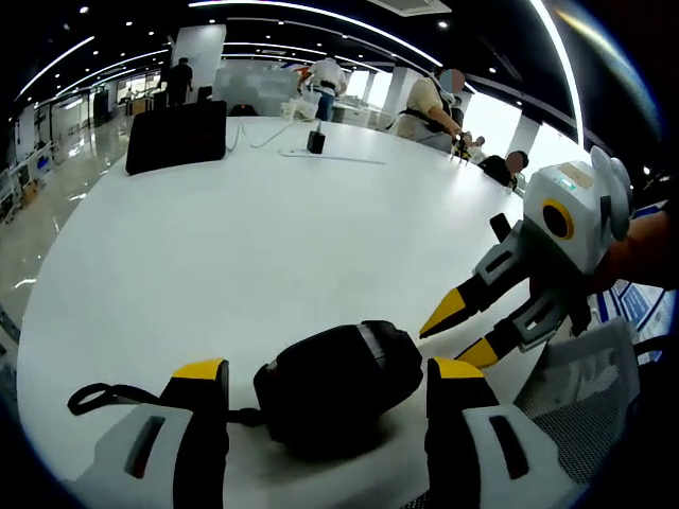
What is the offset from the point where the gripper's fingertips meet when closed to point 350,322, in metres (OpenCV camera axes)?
(0.010, -0.001, 0.079)

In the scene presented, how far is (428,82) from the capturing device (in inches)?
44.65

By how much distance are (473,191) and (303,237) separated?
29.79 inches

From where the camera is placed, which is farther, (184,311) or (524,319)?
(184,311)

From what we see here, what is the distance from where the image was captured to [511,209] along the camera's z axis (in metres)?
0.77

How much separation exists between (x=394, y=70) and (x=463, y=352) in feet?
23.91

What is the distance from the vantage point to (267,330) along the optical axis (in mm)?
170

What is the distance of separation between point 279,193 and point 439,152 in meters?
1.36

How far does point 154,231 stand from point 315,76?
2953 mm

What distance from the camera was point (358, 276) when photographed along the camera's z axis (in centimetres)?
23.9

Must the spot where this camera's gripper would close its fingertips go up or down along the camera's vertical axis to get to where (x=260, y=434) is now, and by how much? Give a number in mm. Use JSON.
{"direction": "down", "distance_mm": 57}

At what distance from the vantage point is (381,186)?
0.45m

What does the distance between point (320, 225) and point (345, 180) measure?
0.580 ft

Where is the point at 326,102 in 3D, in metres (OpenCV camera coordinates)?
(-0.113, -1.950, 2.340)

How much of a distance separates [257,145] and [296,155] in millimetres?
118

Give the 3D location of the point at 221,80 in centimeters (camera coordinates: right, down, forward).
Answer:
(-54.3, -84.8, 71.7)

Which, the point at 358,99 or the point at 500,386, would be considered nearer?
the point at 500,386

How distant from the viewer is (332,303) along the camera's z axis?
20.6cm

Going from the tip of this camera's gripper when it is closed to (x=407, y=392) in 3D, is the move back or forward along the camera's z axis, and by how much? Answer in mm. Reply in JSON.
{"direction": "back", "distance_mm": 30}

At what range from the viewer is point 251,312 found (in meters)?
0.18

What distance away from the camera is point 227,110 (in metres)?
0.82

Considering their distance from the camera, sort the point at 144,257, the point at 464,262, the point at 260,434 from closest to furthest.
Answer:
the point at 260,434 < the point at 144,257 < the point at 464,262

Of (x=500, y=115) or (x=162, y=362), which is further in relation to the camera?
(x=500, y=115)

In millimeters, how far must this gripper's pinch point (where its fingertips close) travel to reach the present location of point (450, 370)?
59

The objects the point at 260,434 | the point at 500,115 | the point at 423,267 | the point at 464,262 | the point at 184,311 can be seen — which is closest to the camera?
the point at 260,434

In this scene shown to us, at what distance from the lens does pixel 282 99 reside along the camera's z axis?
89.4 centimetres

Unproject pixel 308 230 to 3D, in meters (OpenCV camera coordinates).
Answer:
(-0.034, -0.034, 0.277)
